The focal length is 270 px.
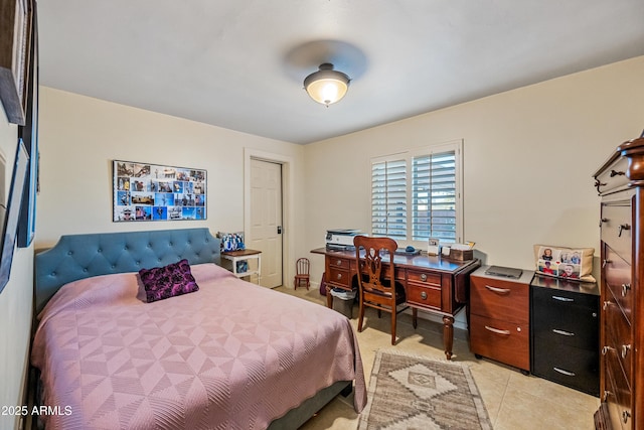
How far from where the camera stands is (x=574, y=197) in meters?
2.27

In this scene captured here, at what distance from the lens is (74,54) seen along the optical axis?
1896mm

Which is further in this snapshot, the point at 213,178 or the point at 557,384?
the point at 213,178

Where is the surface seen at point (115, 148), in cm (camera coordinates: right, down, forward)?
(-207, -67, 271)

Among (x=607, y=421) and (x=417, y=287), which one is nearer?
(x=607, y=421)

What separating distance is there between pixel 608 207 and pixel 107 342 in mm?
2767

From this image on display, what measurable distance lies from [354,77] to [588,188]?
6.95 feet

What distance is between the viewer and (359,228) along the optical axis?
3.78 m

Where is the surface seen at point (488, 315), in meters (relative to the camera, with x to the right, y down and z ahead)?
(1.40, 0.84, 2.27)

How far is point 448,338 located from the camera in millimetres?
2336

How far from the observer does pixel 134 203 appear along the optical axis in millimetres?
2834

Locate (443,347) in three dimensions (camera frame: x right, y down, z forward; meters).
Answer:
(1.15, 1.26, 2.56)

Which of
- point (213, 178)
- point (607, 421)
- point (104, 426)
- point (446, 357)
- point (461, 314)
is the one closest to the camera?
point (104, 426)

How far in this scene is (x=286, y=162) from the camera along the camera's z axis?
4352 mm

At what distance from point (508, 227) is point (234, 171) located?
3238mm

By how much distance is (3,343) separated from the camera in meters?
0.81

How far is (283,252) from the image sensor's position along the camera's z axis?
4.46 meters

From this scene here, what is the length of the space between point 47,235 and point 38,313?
0.66 m

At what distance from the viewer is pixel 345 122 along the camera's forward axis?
3375mm

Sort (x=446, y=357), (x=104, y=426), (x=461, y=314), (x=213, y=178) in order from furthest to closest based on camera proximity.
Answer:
(x=213, y=178) → (x=461, y=314) → (x=446, y=357) → (x=104, y=426)

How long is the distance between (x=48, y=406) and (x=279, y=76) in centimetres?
235

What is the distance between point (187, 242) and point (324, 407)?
2232mm

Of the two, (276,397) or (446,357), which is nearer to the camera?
(276,397)
